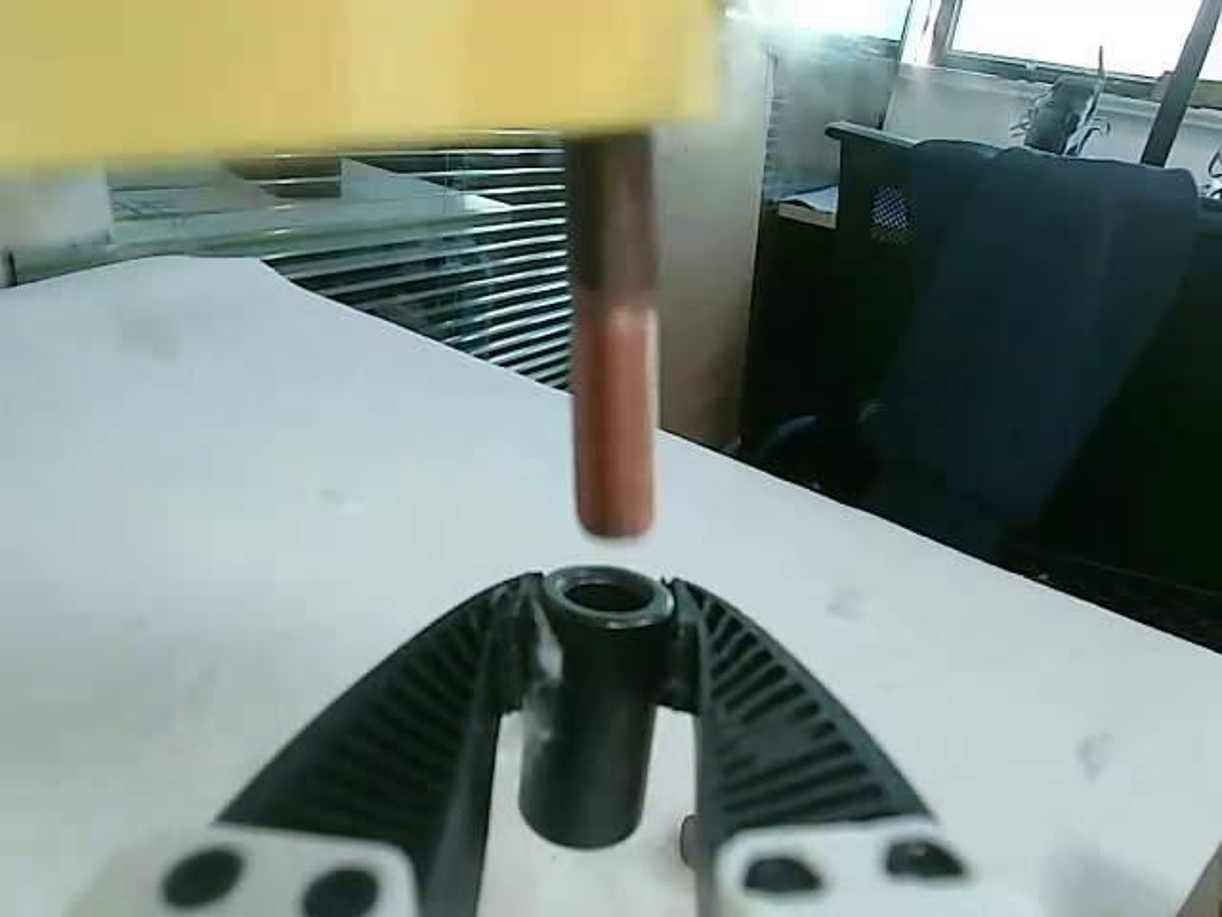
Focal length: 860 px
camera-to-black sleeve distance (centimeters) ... 12.1
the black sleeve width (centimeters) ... 1.9
